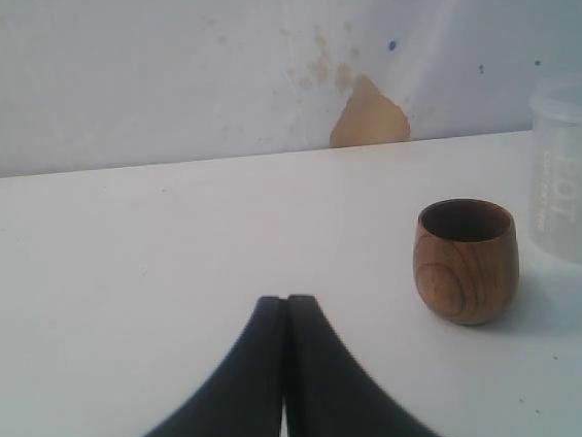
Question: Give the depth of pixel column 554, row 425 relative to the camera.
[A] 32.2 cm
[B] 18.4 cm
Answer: [A] 32.2 cm

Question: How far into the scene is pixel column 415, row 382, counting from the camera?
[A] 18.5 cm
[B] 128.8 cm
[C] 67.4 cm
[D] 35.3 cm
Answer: [D] 35.3 cm

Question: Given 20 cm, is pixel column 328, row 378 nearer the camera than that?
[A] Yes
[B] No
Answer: [A] Yes

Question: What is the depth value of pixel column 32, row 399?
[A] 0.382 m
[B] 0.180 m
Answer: [A] 0.382 m

